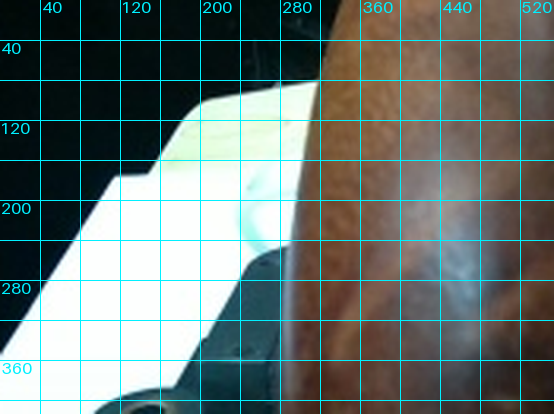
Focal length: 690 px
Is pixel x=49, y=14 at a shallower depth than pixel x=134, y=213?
No.
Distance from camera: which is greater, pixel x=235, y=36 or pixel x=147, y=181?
Pixel x=235, y=36.
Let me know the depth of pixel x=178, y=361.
0.381 m.
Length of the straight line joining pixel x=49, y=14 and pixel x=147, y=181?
0.753 m.
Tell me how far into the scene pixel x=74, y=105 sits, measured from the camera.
1.233 m.
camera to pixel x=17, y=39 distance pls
1.165 m.
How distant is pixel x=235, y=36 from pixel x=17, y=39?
0.422 m.
